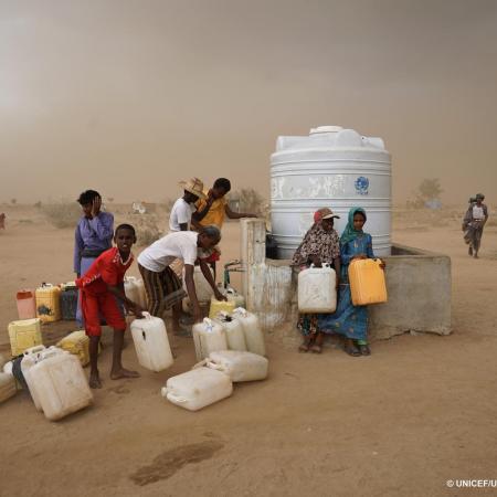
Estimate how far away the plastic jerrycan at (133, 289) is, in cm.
586.3
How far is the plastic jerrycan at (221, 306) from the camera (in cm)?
481.2
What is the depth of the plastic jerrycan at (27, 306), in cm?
588.3
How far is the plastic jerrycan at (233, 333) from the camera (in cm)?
424.2
